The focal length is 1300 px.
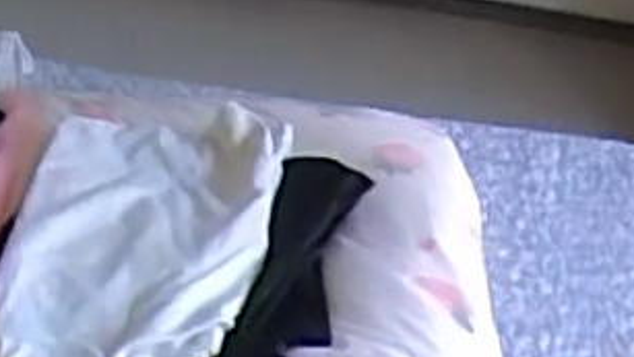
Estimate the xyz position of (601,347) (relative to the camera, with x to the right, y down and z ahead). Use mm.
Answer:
(254, 151, 1188)

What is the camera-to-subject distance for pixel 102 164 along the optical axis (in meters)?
1.122

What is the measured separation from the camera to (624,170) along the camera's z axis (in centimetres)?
136.5

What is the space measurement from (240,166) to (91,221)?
0.504ft

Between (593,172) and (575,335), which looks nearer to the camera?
(575,335)

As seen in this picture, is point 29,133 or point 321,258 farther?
point 29,133

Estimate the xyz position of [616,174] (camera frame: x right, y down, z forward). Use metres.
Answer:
(0.307, -0.005, 1.360)

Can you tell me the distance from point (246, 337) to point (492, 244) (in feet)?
1.339

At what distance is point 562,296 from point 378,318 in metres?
0.297

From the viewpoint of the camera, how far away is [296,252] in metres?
1.075

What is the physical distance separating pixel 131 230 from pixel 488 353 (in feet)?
1.016

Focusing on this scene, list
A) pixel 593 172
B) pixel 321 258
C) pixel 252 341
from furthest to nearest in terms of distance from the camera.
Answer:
pixel 593 172
pixel 321 258
pixel 252 341

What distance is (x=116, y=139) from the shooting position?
3.890ft

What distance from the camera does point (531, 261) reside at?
1284 millimetres

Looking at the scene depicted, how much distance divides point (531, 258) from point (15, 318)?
1.802 feet

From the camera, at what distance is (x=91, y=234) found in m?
1.052

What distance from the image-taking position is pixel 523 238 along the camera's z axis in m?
1.309

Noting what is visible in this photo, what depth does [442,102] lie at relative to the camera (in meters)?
2.825

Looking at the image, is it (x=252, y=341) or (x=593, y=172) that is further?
(x=593, y=172)

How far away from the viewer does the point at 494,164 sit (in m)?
1.379

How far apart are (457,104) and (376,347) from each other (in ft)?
6.223

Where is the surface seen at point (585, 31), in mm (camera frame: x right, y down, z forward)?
(546, -300, 2676)

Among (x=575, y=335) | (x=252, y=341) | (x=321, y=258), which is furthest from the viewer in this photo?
(x=575, y=335)
